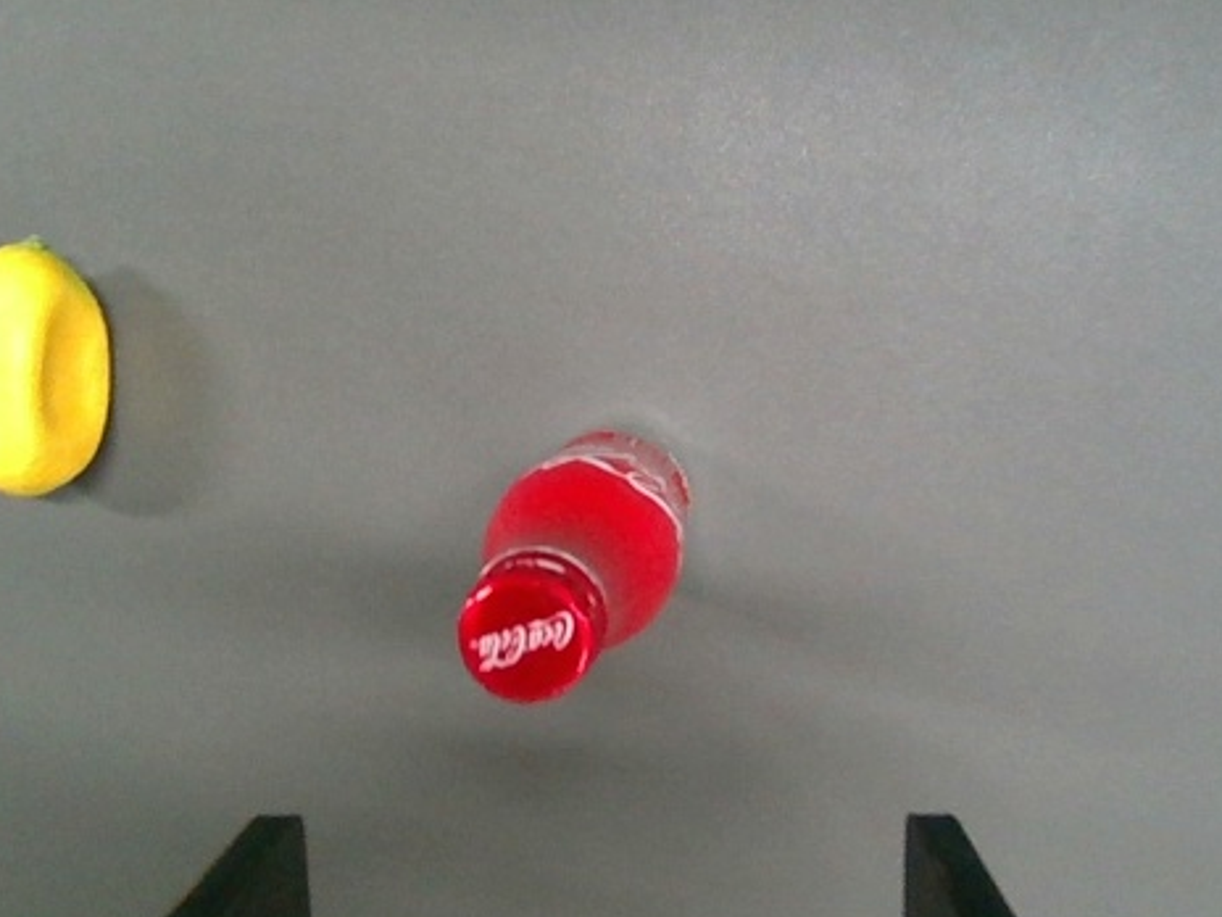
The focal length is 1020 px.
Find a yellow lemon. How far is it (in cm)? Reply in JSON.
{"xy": [17, 364], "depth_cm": 32.5}
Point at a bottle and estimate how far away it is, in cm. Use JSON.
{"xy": [583, 538], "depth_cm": 21.3}
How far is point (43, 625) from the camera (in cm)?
38.4
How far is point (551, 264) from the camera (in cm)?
35.3
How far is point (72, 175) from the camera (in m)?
0.36
